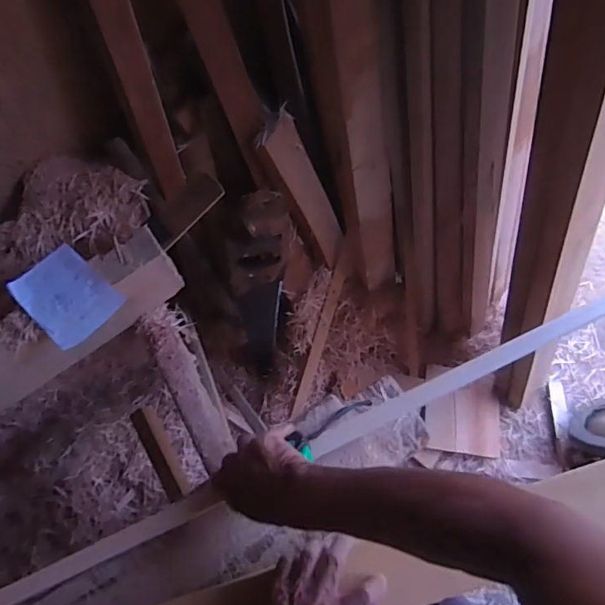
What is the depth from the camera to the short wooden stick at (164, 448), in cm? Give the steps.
Opposite edges: (139, 408), (182, 497)
True size parallel to the image plane ≈ 17.0 cm
Size in pixels = √((182 - 139)² + (497 - 408)²) = 99 px
Focal length ≈ 490 px
Distance = focal length × true size / size in pixels = 490 × 17.0 / 99 = 84.1 cm
